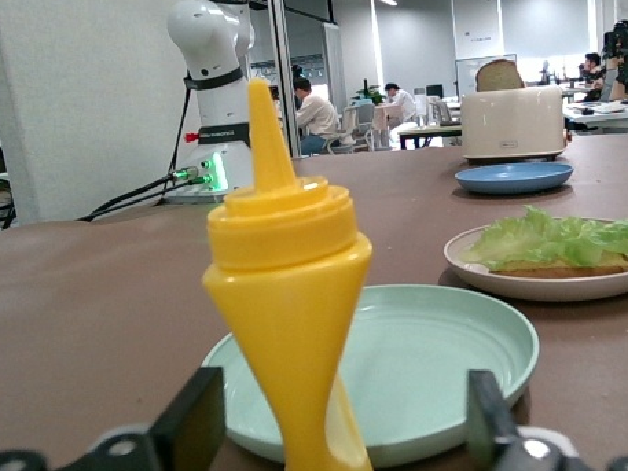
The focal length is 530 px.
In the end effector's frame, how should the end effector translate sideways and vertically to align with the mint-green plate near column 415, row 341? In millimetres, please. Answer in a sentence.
The in-plane displacement from the gripper axis to the mint-green plate near column 415, row 341 amounts to 34 mm right and 62 mm down.
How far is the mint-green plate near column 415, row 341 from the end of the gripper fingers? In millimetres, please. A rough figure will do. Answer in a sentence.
The Euclidean distance from the gripper fingertips to the mint-green plate near column 415, row 341 is 206 mm.
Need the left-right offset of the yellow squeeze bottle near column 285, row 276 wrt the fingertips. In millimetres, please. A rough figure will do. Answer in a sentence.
I need to move sideways to line up with the yellow squeeze bottle near column 285, row 276, and the move is 12 mm left.
